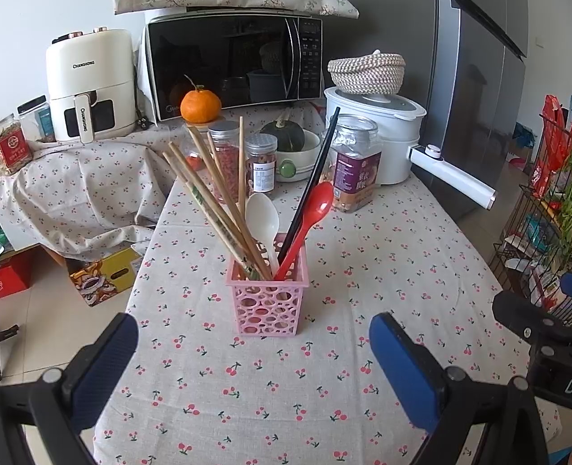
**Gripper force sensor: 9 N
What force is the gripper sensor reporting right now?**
The gripper force sensor reports 9 N.

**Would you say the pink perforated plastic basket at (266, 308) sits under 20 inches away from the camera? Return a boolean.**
true

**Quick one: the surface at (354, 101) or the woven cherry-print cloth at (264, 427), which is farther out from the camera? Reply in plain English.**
The surface at (354, 101) lies farther out.

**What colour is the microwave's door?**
Black

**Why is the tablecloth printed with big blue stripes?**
It isn't striped; it has a small red floral or berry-like print on a pale background.

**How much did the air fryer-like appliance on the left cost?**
I can't tell its price from a photo.

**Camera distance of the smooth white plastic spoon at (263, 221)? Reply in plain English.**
The depth is 11.3 inches.

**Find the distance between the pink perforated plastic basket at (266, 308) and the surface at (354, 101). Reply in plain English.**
roughly 16.8 inches

